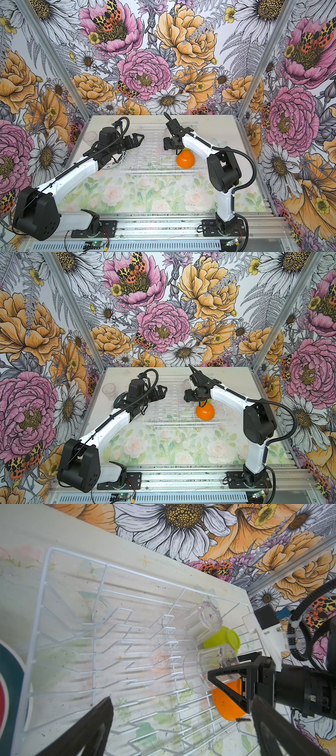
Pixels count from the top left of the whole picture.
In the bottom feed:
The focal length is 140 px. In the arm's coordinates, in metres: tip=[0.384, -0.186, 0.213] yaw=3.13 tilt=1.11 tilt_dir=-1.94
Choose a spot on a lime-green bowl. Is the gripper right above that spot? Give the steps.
Lime-green bowl: at (224, 638)
Where the gripper would land: (112, 711)
Offset right in the image ≈ 0.214 m
Offset up in the image ≈ 0.152 m
Image right, in the arm's axes = (cos(yaw), sin(yaw)) = (cos(3.13), sin(3.13)) = (-1.000, 0.012)
Image up, in the arm's axes = (-sin(yaw), cos(yaw)) = (-0.012, -1.000)
Move = offset right · image right + offset up · image up = 0.214 · (-1.000, 0.012) + 0.152 · (-0.012, -1.000) = (-0.216, -0.149) m
New position = tip + move = (0.384, -0.186) + (-0.216, -0.149) = (0.168, -0.335) m
Distance to move = √((-0.216)² + (-0.149)²) = 0.262 m
Lined up (within 0.02 m)? 0.262 ≥ 0.02, so no
